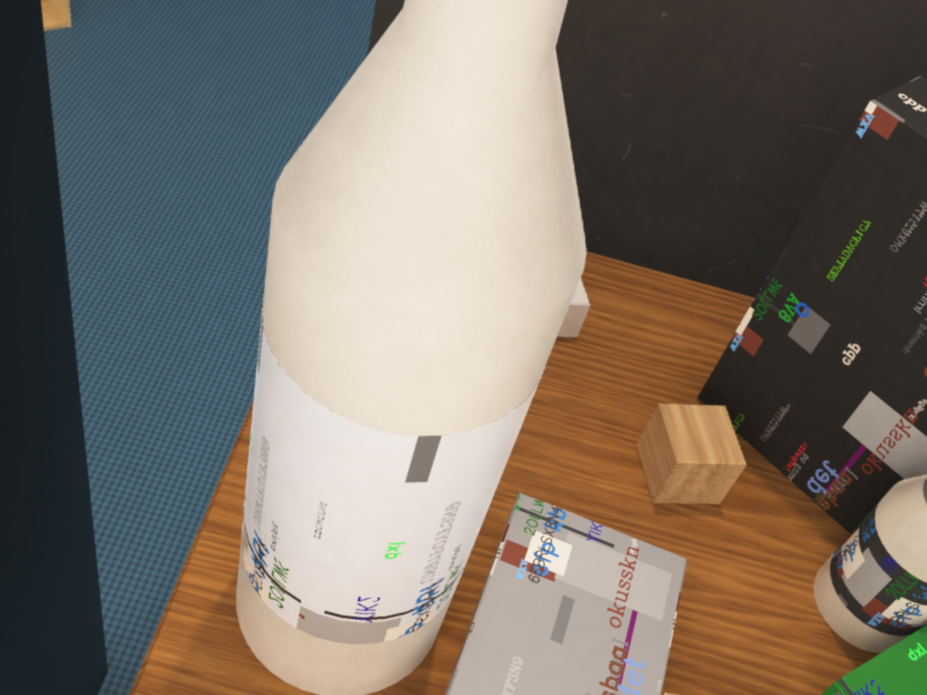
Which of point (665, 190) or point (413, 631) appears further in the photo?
point (665, 190)

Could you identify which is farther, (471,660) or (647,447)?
(647,447)

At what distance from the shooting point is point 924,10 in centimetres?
50.4

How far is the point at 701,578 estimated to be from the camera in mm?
420

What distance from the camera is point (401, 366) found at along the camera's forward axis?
23.0 centimetres

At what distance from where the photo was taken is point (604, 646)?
365 millimetres

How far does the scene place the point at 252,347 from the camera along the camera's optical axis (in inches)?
54.09

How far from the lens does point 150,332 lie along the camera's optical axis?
1.356m

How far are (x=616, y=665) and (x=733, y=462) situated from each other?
0.107 m

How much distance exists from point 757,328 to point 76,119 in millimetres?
1419

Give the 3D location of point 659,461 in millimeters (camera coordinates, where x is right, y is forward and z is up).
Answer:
(83, 436, -48)

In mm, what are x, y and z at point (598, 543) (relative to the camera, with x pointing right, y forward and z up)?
(52, 394, -75)

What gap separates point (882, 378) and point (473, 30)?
0.915 feet

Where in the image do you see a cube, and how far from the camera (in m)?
(690, 453), 0.423 m

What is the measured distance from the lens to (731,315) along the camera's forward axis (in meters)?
0.534

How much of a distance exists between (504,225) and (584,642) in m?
0.200

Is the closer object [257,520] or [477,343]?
[477,343]

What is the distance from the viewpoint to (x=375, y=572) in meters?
0.295
